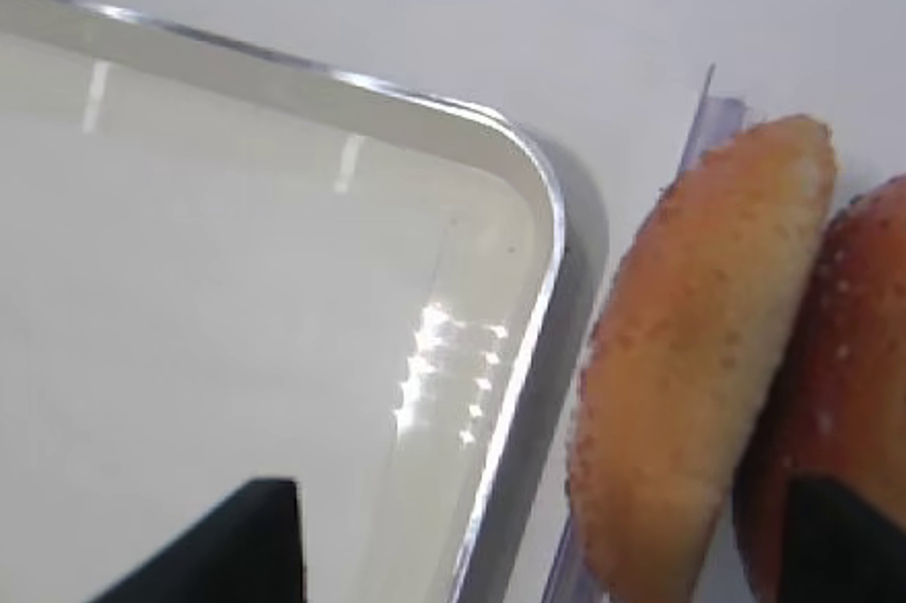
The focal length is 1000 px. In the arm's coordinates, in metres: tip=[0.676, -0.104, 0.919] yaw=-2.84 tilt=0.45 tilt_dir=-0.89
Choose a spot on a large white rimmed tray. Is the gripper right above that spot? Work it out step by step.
Large white rimmed tray: pixel (188, 264)
Going straight down, the gripper lands at: (580, 501)
Error right in the image ≈ -0.116 m
Error up in the image ≈ 0.049 m
Image right, in the arm's axes = (cos(yaw), sin(yaw)) = (cos(-2.84), sin(-2.84)) = (-0.955, -0.297)
Image up, in the arm's axes = (-sin(yaw), cos(yaw)) = (0.297, -0.955)
Move = error right × image right + error up × image up = -0.116 × (-0.955, -0.297) + 0.049 × (0.297, -0.955) = (0.125, -0.012) m
Target = tip + move = (0.676, -0.104) + (0.125, -0.012) = (0.801, -0.116) m
Length of the move = √(0.125² + (-0.012)²) = 0.126 m
Lined up (within 0.02 m)? 0.126 ≥ 0.02, so no
